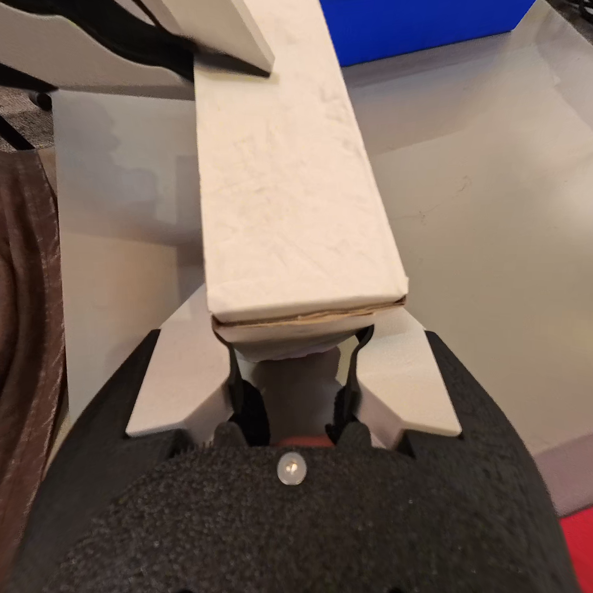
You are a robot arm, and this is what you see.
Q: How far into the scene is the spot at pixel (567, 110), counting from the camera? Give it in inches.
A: 9.9 in, roughly.
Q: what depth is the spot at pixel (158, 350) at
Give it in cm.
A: It's about 8.2 cm away.
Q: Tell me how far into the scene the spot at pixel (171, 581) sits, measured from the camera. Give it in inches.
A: I'd say 1.5 in.
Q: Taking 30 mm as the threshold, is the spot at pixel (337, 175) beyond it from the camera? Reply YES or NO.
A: YES
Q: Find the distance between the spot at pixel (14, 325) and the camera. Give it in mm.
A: Around 194 mm.
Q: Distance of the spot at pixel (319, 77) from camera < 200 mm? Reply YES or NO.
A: YES
